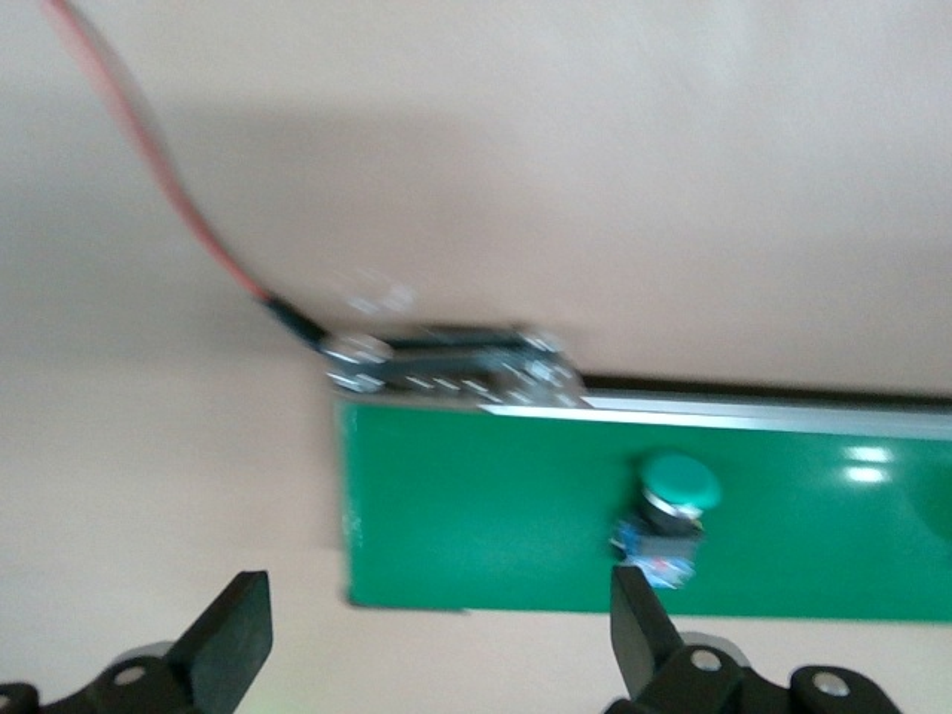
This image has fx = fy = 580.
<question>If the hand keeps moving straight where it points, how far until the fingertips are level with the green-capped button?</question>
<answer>About 153 mm</answer>
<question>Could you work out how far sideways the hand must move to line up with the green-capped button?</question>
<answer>Right by 120 mm</answer>
